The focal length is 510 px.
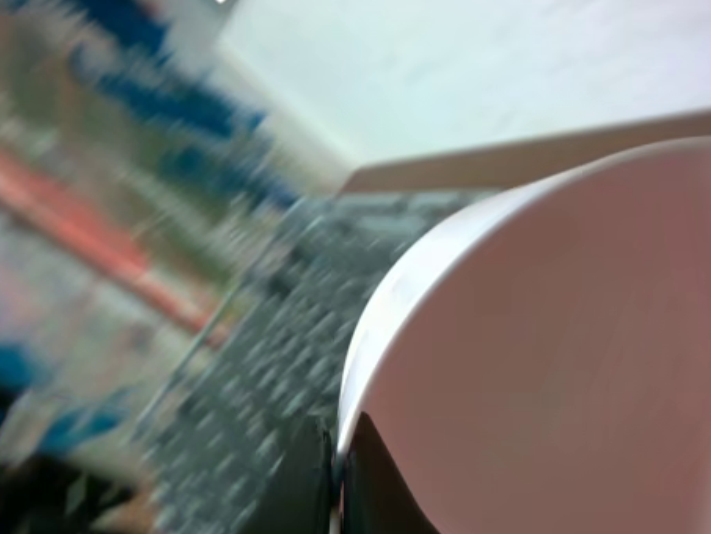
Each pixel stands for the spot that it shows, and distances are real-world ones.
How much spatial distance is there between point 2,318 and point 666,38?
94.2cm

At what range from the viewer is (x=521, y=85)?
1.788 ft

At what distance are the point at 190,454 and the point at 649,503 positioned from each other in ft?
2.05

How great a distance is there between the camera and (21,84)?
77.1 cm

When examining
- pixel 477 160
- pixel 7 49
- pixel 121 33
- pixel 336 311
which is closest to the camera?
pixel 336 311

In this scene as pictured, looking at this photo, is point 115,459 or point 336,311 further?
point 115,459

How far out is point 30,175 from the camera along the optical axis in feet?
2.61

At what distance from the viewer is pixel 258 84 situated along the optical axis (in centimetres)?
93.8

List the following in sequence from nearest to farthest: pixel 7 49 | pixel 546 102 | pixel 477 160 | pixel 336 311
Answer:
pixel 546 102, pixel 336 311, pixel 477 160, pixel 7 49

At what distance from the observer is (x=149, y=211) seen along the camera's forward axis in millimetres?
878

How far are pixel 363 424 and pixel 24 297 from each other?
0.91m

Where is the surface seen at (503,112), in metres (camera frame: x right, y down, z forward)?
(0.171, -0.180, 0.602)

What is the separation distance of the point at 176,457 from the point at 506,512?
25.20 inches

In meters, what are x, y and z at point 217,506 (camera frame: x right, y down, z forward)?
(-0.154, 0.266, 0.555)

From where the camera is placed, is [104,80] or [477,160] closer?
[477,160]

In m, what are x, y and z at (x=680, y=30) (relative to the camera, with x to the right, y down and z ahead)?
(0.243, -0.177, 0.394)

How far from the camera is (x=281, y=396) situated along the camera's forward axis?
2.009 feet

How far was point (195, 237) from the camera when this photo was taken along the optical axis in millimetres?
915

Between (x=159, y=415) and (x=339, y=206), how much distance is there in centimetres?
42.3

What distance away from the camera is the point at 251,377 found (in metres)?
0.70

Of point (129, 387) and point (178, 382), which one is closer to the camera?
point (178, 382)

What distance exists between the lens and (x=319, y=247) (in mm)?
768

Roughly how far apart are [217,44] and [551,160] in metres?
0.63
